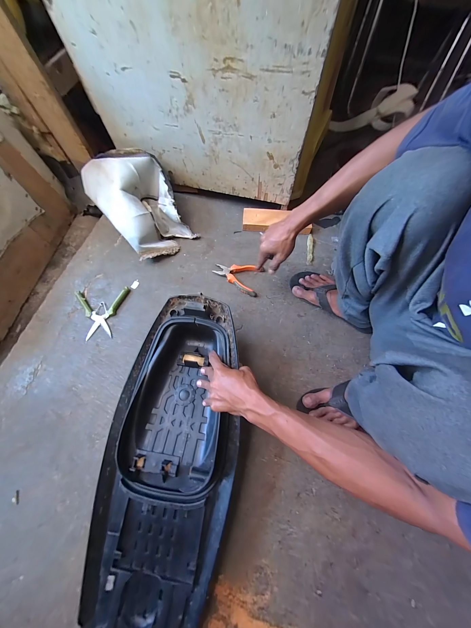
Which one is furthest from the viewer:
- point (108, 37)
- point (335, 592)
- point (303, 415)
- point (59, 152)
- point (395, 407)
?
point (59, 152)

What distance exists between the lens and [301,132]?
53.4cm

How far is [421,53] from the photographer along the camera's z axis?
2.981ft

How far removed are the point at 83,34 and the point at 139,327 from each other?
672 mm

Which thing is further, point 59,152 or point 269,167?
point 59,152

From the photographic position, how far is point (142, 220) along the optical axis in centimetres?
63.7

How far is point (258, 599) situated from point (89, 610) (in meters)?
0.307

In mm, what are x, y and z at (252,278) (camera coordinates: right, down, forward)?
(54, -114, 678)

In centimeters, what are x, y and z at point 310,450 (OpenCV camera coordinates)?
(10.7, 19.5, 30.3)

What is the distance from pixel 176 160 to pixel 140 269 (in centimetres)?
37.1

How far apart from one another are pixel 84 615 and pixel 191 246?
85.0 cm

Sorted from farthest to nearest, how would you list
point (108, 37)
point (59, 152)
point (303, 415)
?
point (59, 152), point (108, 37), point (303, 415)

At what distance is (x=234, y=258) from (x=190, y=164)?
1.077 ft

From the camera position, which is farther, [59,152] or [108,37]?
[59,152]

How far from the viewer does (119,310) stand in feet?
2.063

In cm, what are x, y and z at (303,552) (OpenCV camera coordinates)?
(14.0, 49.0, 43.5)

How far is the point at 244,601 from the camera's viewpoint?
1.336 ft

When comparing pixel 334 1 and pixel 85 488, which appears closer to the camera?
pixel 334 1

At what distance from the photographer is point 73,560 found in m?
0.424

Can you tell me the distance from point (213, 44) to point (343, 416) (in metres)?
0.852

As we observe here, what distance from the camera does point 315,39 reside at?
39.7 cm

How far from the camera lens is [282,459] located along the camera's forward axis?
0.495 meters

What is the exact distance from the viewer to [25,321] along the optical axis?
765 millimetres
